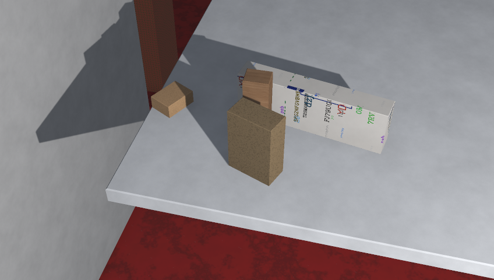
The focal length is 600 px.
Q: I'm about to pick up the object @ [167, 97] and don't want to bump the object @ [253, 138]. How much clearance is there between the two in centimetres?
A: 15
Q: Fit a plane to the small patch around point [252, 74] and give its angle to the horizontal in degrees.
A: 0
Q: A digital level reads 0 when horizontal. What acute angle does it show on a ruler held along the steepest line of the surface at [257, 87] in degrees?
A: 90
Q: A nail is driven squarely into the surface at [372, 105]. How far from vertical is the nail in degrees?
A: 0
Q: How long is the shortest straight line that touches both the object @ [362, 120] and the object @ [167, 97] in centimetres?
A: 8
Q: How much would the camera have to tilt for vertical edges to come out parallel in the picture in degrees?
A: 44
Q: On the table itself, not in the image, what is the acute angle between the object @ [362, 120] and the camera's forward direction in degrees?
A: 65
